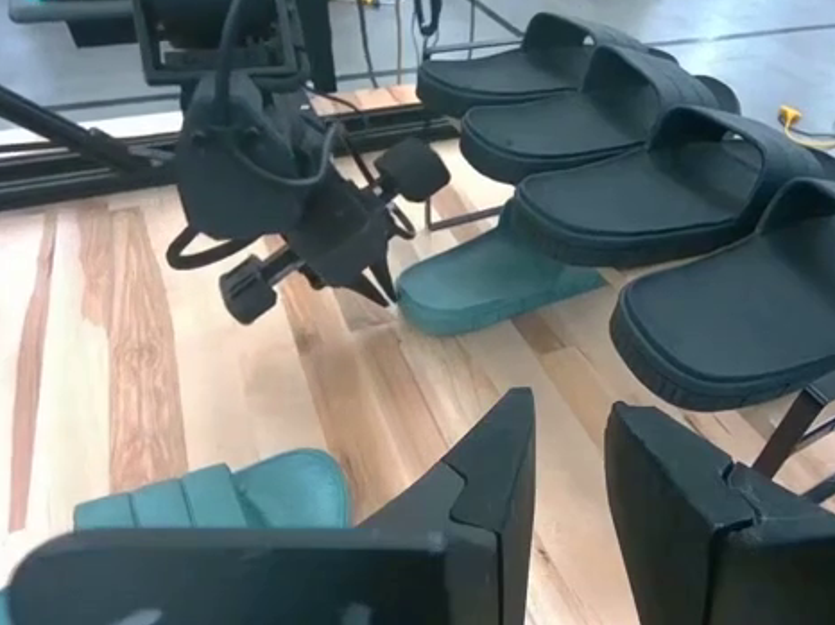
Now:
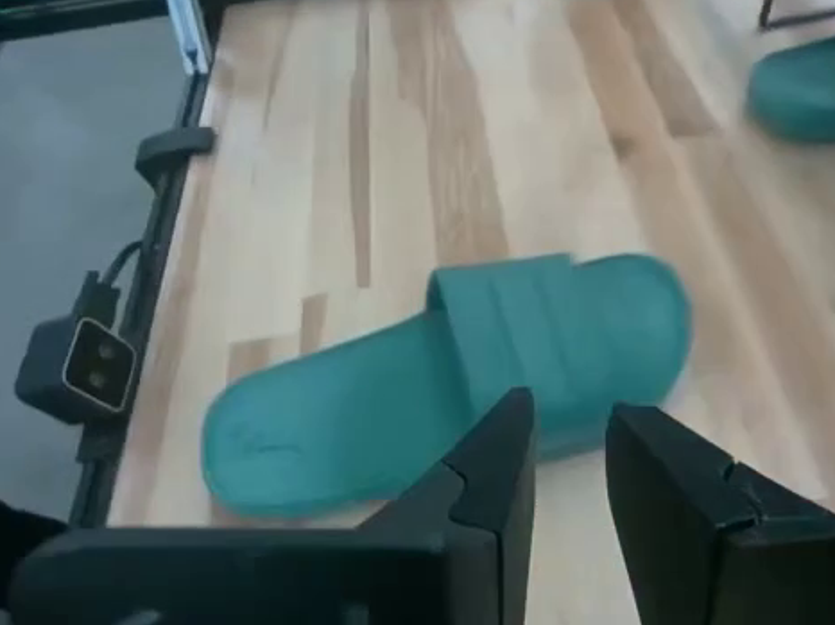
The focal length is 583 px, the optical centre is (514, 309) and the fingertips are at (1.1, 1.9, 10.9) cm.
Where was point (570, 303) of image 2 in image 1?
[222, 509]
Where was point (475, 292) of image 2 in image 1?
[115, 513]
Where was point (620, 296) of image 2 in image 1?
[288, 489]
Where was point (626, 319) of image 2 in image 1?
[290, 509]
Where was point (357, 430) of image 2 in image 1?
out of view
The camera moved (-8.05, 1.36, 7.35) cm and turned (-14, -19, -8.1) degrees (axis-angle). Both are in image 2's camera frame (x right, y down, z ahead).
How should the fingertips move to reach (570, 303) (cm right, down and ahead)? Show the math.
In image 1: (222, 509)
Lens distortion: small
Corrected for the turn = (222, 509) rotated by (14, 19, 8.1) degrees = (431, 323)
Parallax in x = 431 - 570 = -139 px
Pixels from centre = 431 - 514 = -83 px
Depth = (focal length * move right - pixels from centre * move ahead) / parallax = (583 * (-8.05) - (-83) * 7.35) / (-139) = (-4693.15 - (-610.05)) / (-139) = -4083.1 / (-139) = 29.4 cm
Right of the camera = (x - centre x) * depth / focal length = (570 - 514) * 29.4 / 583 = 2.8 cm
Down from the camera = (y - centre y) * depth / focal length = (303 - 309) * 29.4 / 583 = -0.3 cm
Offset = (right, down, depth) - fingertips = (2.8, -0.3, 29.4) - (1.1, 1.9, 10.9) = (1.7, -2.2, 18.5) cm
Between the fingers? no
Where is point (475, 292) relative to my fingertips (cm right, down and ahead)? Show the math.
In image 1: (115, 513)
Lens distortion: small
Corrected for the turn = (115, 513) rotated by (14, 19, 8.1) degrees = (353, 310)
Parallax in x = 353 - 475 = -122 px
Pixels from centre = 353 - 514 = -161 px
Depth = (focal length * move right - pixels from centre * move ahead) / parallax = (583 * (-8.05) - (-161) * 7.35) / (-122) = (-4693.15 - (-1183.35)) / (-122) = -3509.8 / (-122) = 28.8 cm
Right of the camera = (x - centre x) * depth / focal length = (475 - 514) * 28.8 / 583 = -1.9 cm
Down from the camera = (y - centre y) * depth / focal length = (292 - 309) * 28.8 / 583 = -0.8 cm
Offset = (right, down, depth) - fingertips = (-1.9, -0.8, 28.8) - (1.1, 1.9, 10.9) = (-3.0, -2.7, 17.9) cm
Between the fingers? no
